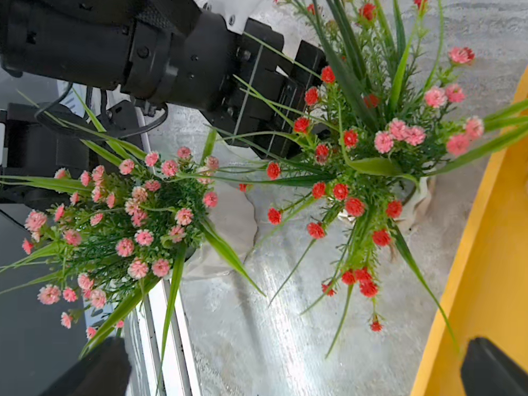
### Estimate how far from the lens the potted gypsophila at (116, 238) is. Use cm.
approx. 22.1 cm

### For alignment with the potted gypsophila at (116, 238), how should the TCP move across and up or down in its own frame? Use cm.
11.6 cm left and 5.4 cm down

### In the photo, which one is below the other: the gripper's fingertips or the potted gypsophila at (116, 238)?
the gripper's fingertips

